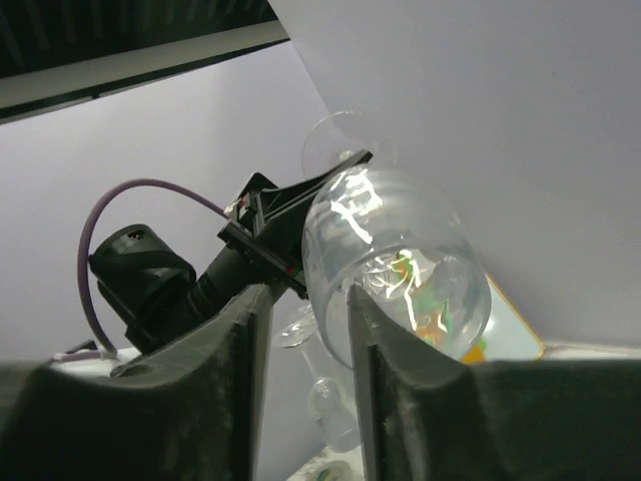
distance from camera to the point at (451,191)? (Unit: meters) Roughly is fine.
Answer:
0.87 m.
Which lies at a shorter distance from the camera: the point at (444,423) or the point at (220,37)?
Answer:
Pretty sure it's the point at (444,423).
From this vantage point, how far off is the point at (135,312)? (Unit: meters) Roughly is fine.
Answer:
0.29 m or so.
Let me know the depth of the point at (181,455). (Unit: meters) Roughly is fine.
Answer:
The depth is 0.06 m.
